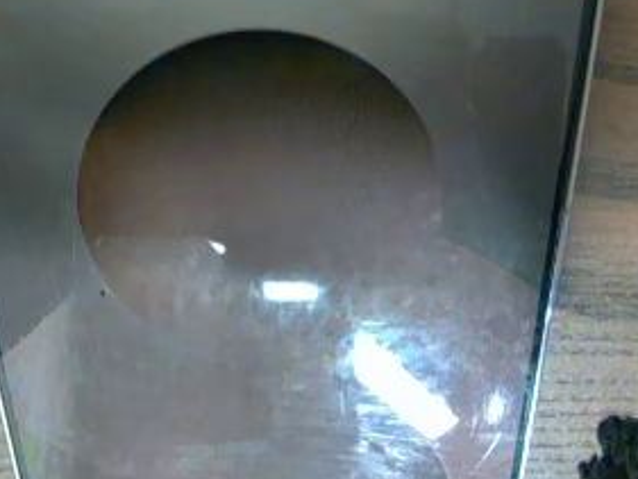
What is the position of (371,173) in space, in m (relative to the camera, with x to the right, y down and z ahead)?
(0.007, -0.009, 0.099)

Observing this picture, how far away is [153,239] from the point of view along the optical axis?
0.10 metres

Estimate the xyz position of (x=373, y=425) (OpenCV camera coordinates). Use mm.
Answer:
(8, 29, 117)

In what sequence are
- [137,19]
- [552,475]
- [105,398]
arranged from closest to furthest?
[137,19]
[105,398]
[552,475]

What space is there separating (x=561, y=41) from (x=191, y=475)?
84 mm

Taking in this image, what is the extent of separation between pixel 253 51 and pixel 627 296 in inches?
2.71

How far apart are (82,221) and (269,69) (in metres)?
0.03

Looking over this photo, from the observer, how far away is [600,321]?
0.12 meters

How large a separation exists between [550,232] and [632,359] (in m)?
0.03

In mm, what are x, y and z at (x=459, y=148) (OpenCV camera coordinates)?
(18, -12, 100)

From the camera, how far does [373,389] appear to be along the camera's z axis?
0.11 m

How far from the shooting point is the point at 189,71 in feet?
0.30

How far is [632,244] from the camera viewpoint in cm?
11.3

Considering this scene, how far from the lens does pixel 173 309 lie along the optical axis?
105 millimetres

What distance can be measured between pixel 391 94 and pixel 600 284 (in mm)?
46

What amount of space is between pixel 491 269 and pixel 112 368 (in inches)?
2.26

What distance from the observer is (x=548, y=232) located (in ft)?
0.36

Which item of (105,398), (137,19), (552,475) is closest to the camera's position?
(137,19)

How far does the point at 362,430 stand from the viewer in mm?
117

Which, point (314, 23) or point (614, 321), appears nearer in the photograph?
point (314, 23)

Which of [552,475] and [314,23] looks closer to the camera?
[314,23]

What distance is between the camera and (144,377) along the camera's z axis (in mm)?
110
